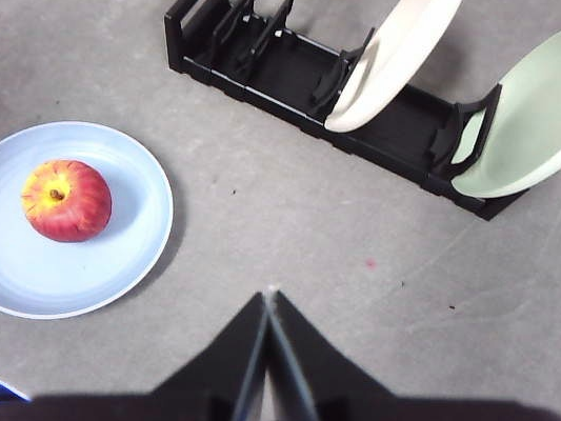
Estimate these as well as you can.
which one is more distant the red apple at x=68, y=200 or the pale green plate at x=547, y=114 the pale green plate
Which one is farther, camera-wise: the beige plate at x=405, y=39 or the blue plate at x=0, y=256? the blue plate
What's the distance from my viewpoint to the spot at pixel x=294, y=172 (cm)? 52.5 centimeters
